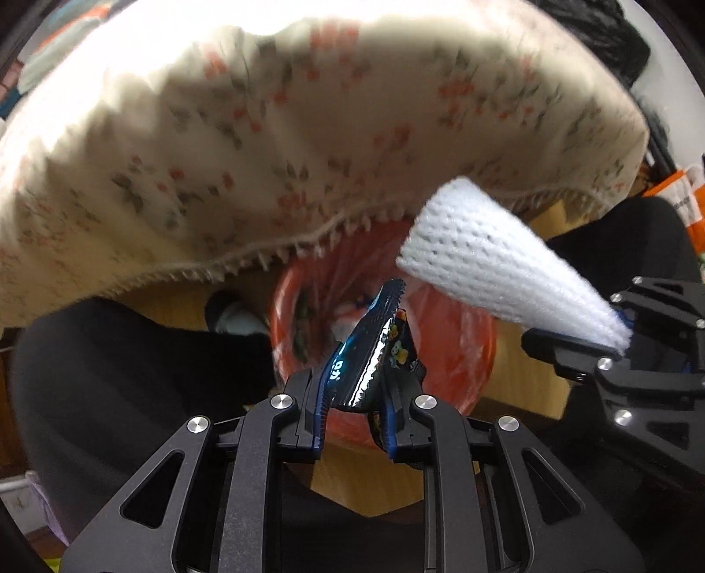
> quick check: the surface at 242,201 or the surface at 254,280 closer to cam? Tell me briefly.
The nearer one is the surface at 242,201.
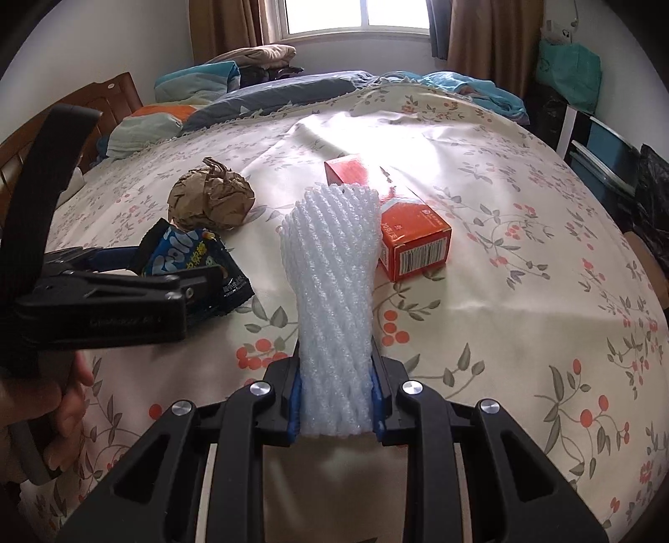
> quick check: the surface at 330,150 or the surface at 306,292 closer to cam? Tell me briefly.
The nearer one is the surface at 306,292.
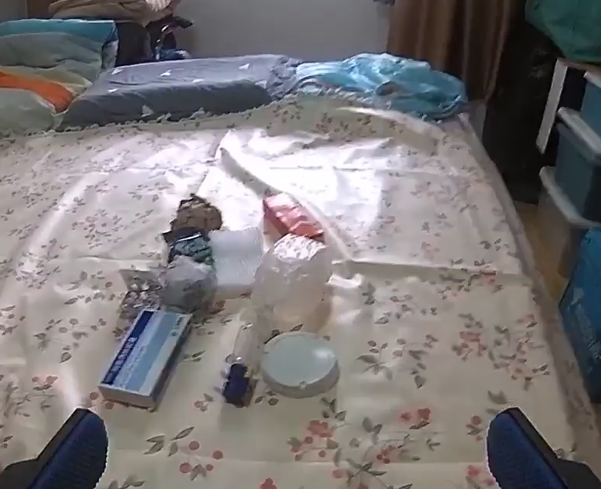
> quick check: the surface at 552,247 or the surface at 474,94 closer to cam? Tell me briefly.
The nearer one is the surface at 552,247.
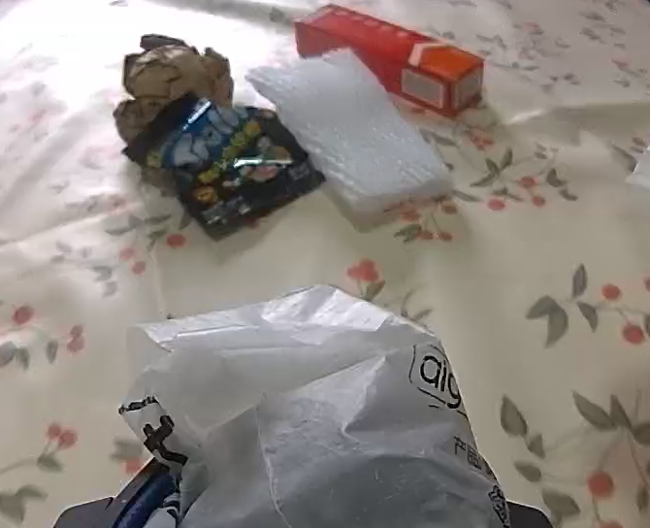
> quick check: the surface at 632,504 or the surface at 358,327 closer to cam? Tell me briefly.
The nearer one is the surface at 358,327.
